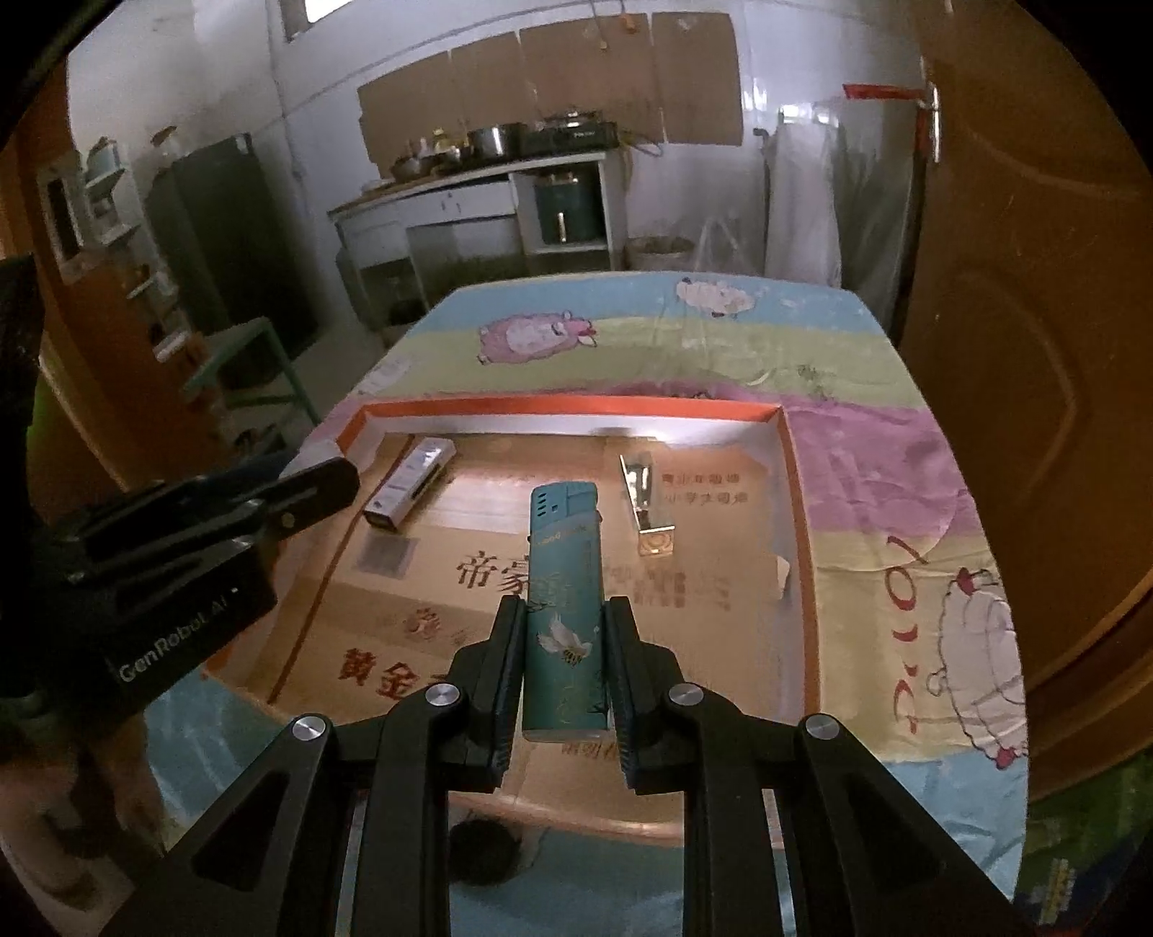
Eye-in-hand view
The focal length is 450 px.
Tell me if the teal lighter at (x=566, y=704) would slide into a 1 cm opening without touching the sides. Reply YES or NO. NO.
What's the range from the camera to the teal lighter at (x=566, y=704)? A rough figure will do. Approximately 10 cm.
